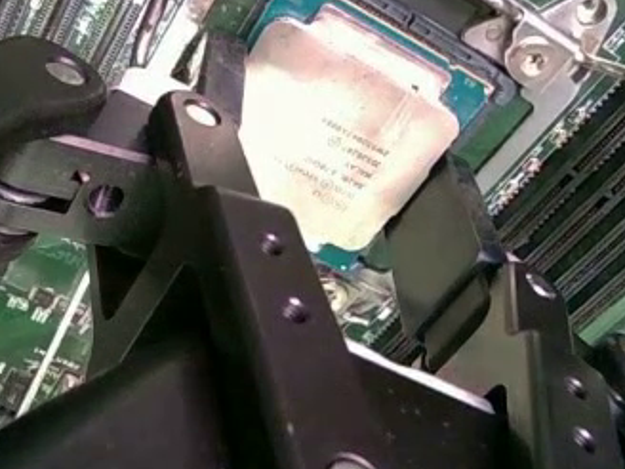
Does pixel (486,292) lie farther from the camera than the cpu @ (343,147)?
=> No.
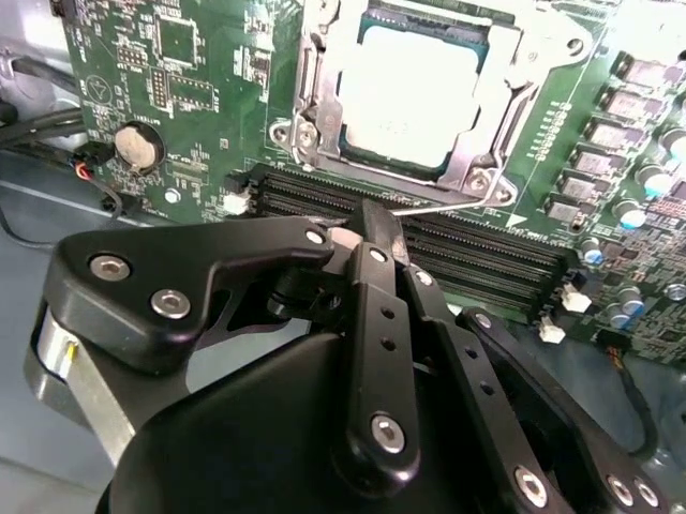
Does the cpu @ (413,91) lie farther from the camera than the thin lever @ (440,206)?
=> No.
